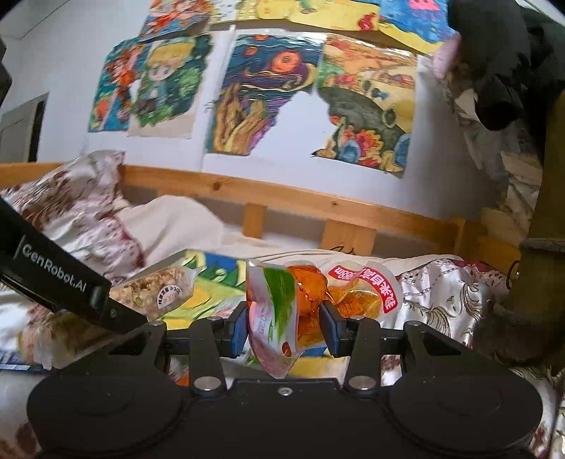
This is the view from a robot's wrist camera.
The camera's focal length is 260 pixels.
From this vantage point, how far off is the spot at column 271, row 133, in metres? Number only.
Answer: 0.64
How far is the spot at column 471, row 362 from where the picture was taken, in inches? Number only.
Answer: 2
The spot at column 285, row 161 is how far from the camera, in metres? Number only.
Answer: 0.65
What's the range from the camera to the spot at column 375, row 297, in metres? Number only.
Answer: 0.16
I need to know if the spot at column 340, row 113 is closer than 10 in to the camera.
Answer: no
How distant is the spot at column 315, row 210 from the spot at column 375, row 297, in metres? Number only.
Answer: 0.45
